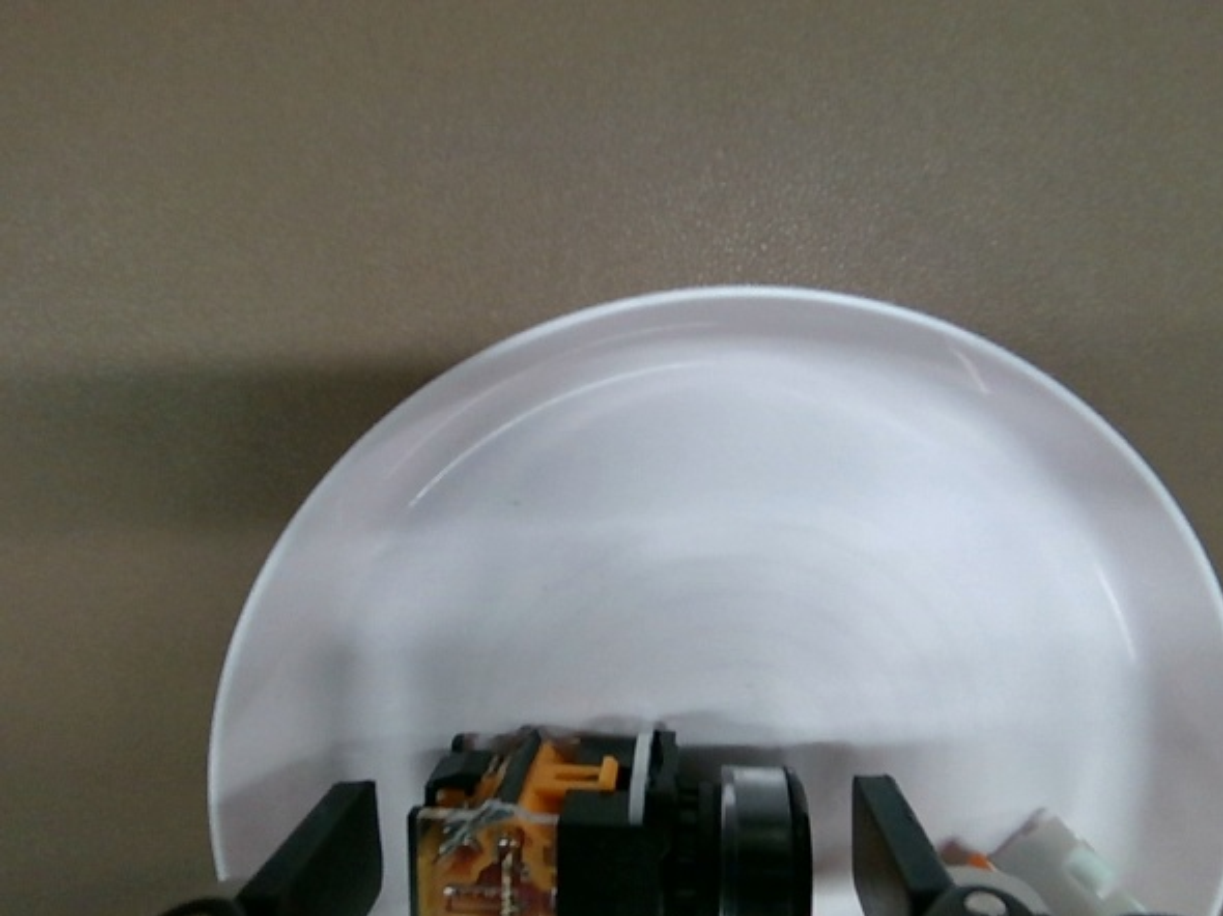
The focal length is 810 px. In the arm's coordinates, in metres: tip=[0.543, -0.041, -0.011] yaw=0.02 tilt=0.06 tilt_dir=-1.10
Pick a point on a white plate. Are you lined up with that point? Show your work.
White plate: at (786, 558)
Going straight down, the gripper lands at: (615, 792)
Gap right in the image ≈ 0.034 m
Gap up in the image ≈ 0.049 m
Image right, in the arm's axes = (cos(yaw), sin(yaw)) = (cos(0.02), sin(0.02)) = (1.000, 0.020)
Image up, in the arm's axes = (-sin(yaw), cos(yaw)) = (-0.020, 1.000)
Move = gap right · image right + gap up · image up = 0.034 · (1.000, 0.020) + 0.049 · (-0.020, 1.000) = (0.033, 0.050) m
New position = tip + move = (0.543, -0.041) + (0.033, 0.050) = (0.576, 0.009) m
Length of the move = √(0.033² + 0.050²) = 0.060 m
Lined up (within 0.02 m)? 0.060 ≥ 0.02, so no
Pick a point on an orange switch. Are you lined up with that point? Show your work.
Orange switch: at (602, 873)
Going straight down, the gripper lands at: (615, 792)
Gap right in the image ≈ -0.001 m
Gap up in the image ≈ 0.004 m
Image right, in the arm's axes = (cos(yaw), sin(yaw)) = (cos(0.02), sin(0.02)) = (1.000, 0.020)
Image up, in the arm's axes = (-sin(yaw), cos(yaw)) = (-0.020, 1.000)
Move = gap right · image right + gap up · image up = -0.001 · (1.000, 0.020) + 0.004 · (-0.020, 1.000) = (-0.001, 0.004) m
New position = tip + move = (0.543, -0.041) + (-0.001, 0.004) = (0.542, -0.037) m
Length of the move = √((-0.001)² + 0.004²) = 0.004 m
Lined up (within 0.02 m)? 0.004 < 0.02, so yes
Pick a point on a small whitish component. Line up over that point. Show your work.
Small whitish component: at (1039, 854)
Going straight down, the gripper lands at: (615, 792)
Gap right in the image ≈ 0.084 m
Gap up in the image ≈ -0.011 m
Image right, in the arm's axes = (cos(yaw), sin(yaw)) = (cos(0.02), sin(0.02)) = (1.000, 0.020)
Image up, in the arm's axes = (-sin(yaw), cos(yaw)) = (-0.020, 1.000)
Move = gap right · image right + gap up · image up = 0.084 · (1.000, 0.020) + (-0.011) · (-0.020, 1.000) = (0.084, -0.009) m
New position = tip + move = (0.543, -0.041) + (0.084, -0.009) = (0.627, -0.050) m
Length of the move = √(0.084² + (-0.009)²) = 0.084 m
Lined up before moving (within 0.02 m)? 0.084 ≥ 0.02, so no
